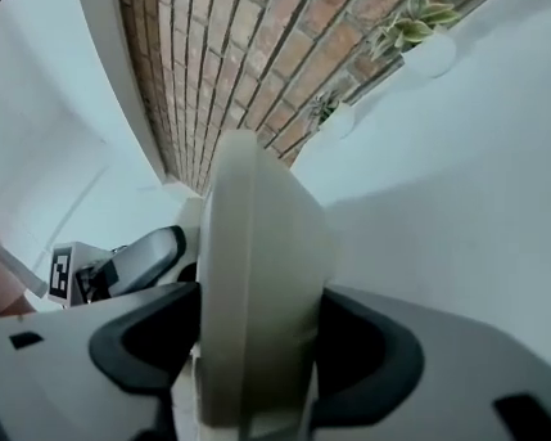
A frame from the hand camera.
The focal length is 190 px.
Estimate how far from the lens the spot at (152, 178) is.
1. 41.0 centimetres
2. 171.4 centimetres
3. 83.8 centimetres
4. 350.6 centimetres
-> 2.
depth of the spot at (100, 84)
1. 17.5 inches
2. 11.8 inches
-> 1.
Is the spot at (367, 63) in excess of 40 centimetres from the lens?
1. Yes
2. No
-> 2.
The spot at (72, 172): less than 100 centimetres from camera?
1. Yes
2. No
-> 2.
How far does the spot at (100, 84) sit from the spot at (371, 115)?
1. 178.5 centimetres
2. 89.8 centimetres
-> 2.
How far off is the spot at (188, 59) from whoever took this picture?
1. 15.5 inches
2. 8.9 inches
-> 1.
